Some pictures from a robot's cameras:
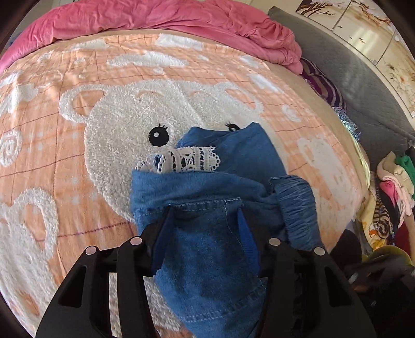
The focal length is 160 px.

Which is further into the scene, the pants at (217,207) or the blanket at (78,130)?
the blanket

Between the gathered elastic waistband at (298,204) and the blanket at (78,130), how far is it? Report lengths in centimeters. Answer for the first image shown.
25.1 cm

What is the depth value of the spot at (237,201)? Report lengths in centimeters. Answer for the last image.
12.4 cm

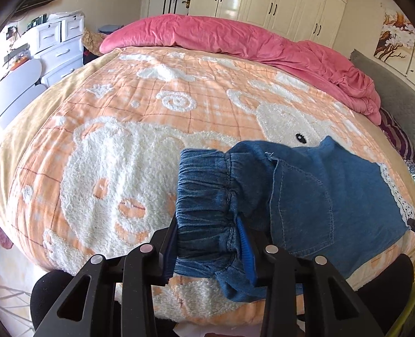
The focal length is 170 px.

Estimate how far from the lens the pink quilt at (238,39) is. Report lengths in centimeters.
62.0 cm

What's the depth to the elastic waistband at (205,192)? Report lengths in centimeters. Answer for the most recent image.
11.2 cm

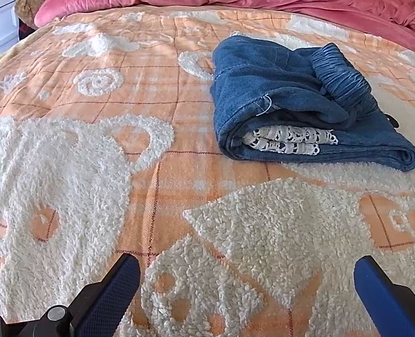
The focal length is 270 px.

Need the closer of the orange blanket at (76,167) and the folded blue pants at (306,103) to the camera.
the folded blue pants

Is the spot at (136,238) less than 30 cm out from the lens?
yes

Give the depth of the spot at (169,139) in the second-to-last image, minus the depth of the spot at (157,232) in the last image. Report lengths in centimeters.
5.5 cm

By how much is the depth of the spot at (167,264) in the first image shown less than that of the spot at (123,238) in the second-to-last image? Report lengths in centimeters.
3.6 cm

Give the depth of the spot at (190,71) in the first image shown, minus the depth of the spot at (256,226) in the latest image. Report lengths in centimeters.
12.9 cm

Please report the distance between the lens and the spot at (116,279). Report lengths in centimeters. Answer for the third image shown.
9.1 cm

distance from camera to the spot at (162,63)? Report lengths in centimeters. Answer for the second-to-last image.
38.8 cm

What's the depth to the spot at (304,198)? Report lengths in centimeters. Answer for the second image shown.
15.0 cm

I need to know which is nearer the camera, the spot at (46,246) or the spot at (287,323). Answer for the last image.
the spot at (287,323)

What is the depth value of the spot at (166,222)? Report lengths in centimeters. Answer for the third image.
15.6 cm

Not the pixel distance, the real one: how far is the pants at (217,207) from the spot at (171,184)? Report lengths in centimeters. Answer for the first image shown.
3.9 cm

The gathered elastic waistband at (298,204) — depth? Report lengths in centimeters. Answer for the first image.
12.4 cm

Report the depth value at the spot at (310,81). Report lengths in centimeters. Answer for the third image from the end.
84.7 cm

